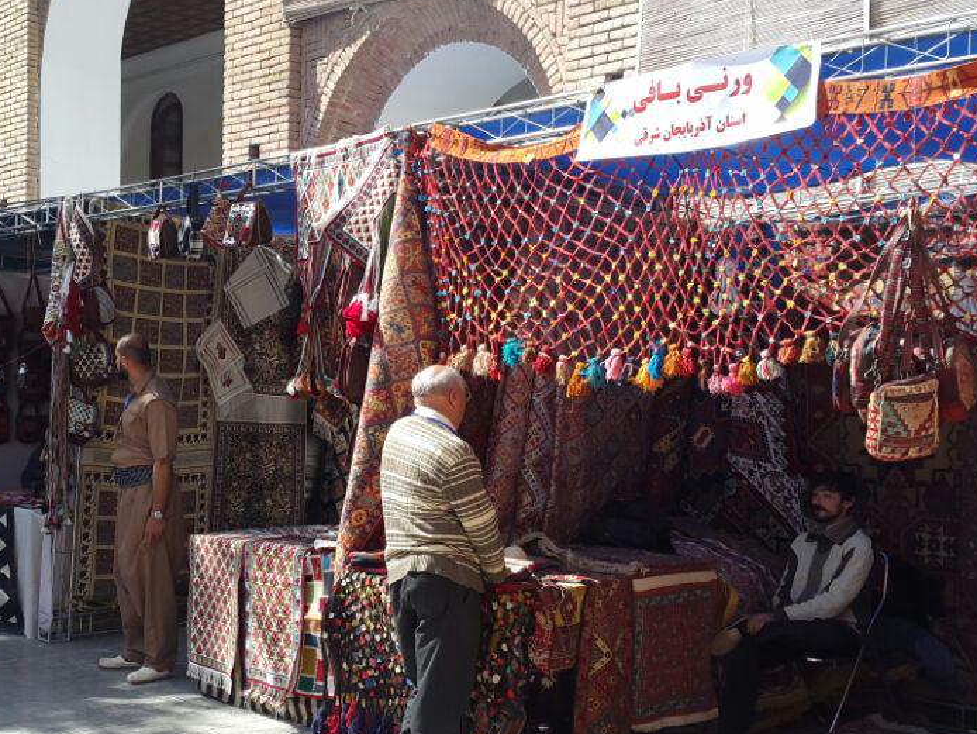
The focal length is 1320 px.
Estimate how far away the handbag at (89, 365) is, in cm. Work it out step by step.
Edges: (92, 335), (92, 388)
True size ≈ 29.1 cm
Size in the image = 388 − 335 = 53 px
Distance from the camera = focal length × true size ÷ size in the image = 1320 × 29.1 ÷ 53 = 724.8 cm
